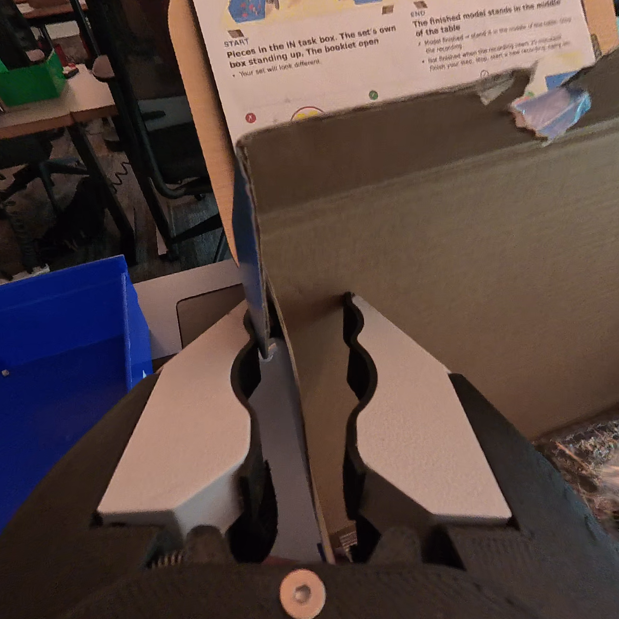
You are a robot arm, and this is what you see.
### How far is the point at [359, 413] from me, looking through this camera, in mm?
Approx. 81 millimeters

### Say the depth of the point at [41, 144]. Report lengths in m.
Approx. 1.364 meters

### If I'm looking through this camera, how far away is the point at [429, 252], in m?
Approx. 0.150 meters

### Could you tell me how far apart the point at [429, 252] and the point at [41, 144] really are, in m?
Approx. 1.669 meters

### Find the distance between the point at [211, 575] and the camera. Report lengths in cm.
Approx. 4.8 centimeters

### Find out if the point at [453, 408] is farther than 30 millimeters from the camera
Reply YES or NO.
YES

